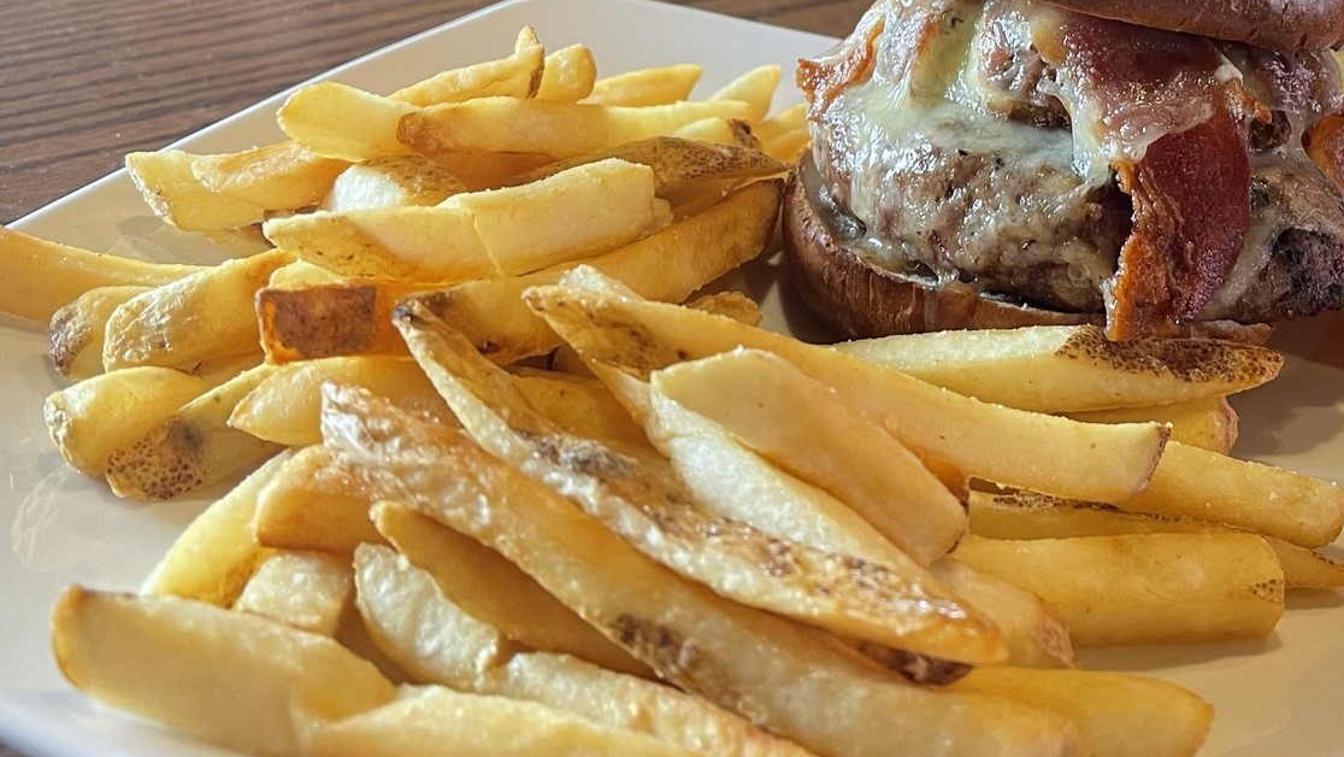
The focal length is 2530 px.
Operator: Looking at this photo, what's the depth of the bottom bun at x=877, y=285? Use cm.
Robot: The range from the camera to the bottom bun at x=877, y=285 is 50.4 centimeters.
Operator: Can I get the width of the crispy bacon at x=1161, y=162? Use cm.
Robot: The span of the crispy bacon at x=1161, y=162 from edge to edge is 2.5 centimeters.
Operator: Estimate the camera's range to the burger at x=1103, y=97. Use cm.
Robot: As far as I can tell, the burger at x=1103, y=97 is 48.0 centimeters from the camera.
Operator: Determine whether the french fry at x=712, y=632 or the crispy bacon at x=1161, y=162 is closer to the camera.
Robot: Out of the french fry at x=712, y=632 and the crispy bacon at x=1161, y=162, closest to the camera is the french fry.
